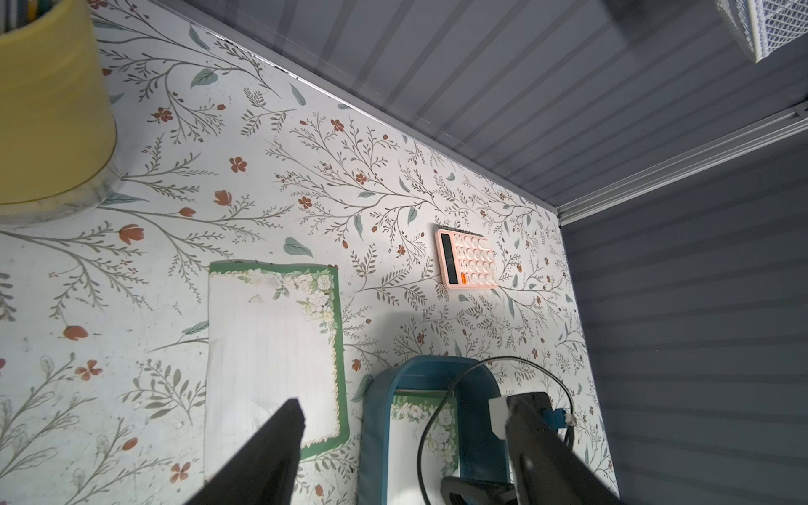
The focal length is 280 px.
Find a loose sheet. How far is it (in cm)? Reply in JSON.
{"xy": [271, 350], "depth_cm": 26.1}
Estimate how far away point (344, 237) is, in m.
0.34
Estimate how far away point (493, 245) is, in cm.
52.6
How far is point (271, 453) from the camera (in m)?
0.07
